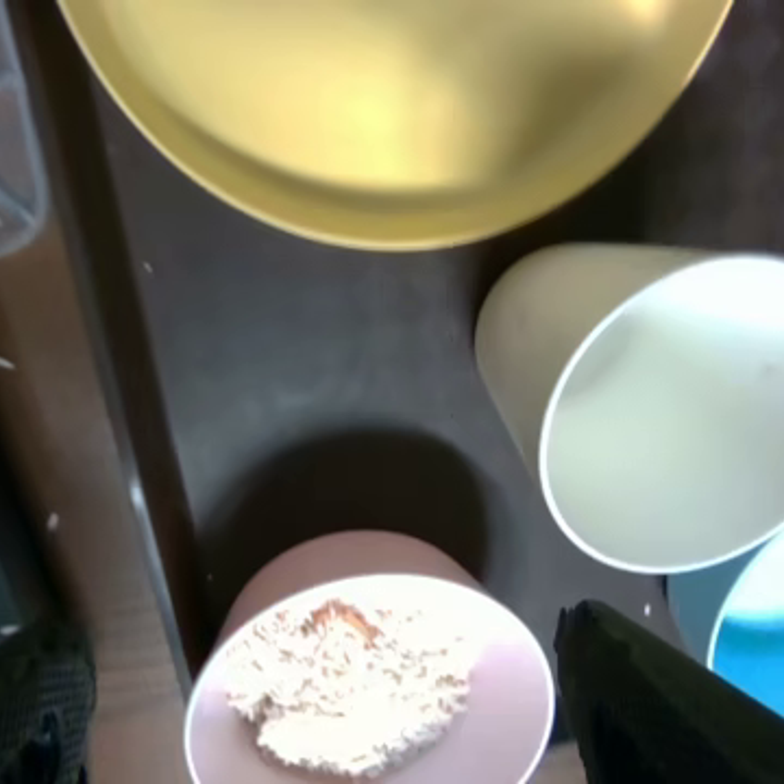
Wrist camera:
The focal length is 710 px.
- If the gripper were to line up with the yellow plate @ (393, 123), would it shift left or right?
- Right.
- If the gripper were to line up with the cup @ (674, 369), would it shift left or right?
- Right.
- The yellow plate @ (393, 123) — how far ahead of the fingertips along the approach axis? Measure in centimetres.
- 14.9 centimetres.
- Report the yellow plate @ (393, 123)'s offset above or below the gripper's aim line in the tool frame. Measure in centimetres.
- Up 5.2 centimetres.
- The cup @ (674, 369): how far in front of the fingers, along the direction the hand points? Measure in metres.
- 0.121 metres.
